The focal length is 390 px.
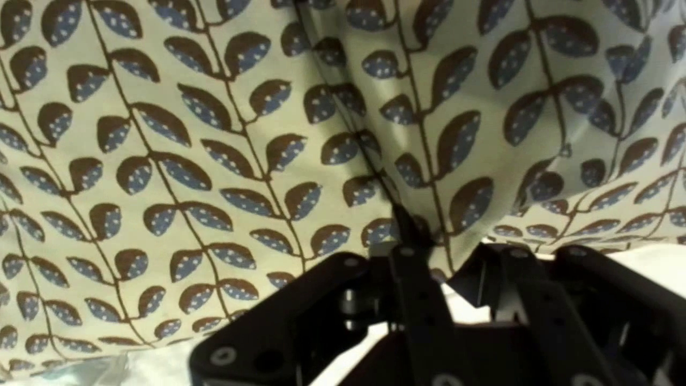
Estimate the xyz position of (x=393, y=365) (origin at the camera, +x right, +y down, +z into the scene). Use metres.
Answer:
(0.010, 0.036, 0.083)

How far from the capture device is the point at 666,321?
94 mm

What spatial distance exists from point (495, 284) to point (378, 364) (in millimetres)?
39

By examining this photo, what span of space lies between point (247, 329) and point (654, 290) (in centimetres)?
10.7

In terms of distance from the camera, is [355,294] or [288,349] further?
[355,294]

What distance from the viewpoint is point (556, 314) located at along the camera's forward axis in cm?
8.7

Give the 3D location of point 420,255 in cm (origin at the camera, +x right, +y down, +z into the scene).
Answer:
(2.3, 1.9, 12.2)

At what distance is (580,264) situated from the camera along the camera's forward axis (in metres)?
0.115

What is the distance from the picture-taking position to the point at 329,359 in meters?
0.112

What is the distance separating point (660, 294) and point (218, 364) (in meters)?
0.112

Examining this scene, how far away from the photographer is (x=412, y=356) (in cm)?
7.4

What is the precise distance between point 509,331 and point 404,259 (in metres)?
0.038

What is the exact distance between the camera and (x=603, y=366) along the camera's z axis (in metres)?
0.072

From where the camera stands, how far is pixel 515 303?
9.7 cm

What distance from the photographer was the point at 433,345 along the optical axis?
7.8 centimetres

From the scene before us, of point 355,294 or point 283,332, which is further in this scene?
point 355,294

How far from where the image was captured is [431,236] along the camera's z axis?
0.508 ft

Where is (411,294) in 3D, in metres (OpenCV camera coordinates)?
(0.016, 0.025, 0.097)
